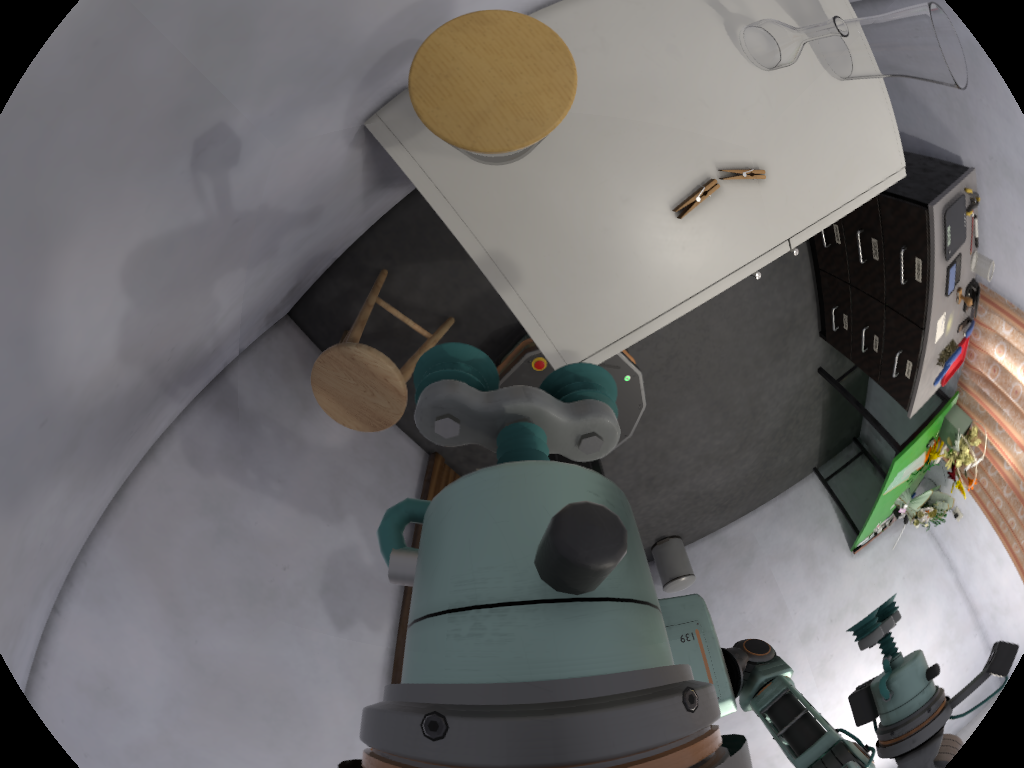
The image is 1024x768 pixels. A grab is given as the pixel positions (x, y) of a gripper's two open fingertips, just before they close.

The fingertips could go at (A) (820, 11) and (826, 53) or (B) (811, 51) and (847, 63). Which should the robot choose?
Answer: A

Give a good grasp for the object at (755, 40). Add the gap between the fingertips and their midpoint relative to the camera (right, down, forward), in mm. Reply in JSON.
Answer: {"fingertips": [[808, 15], [825, 48]], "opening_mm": 39, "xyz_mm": [305, -352, 111]}

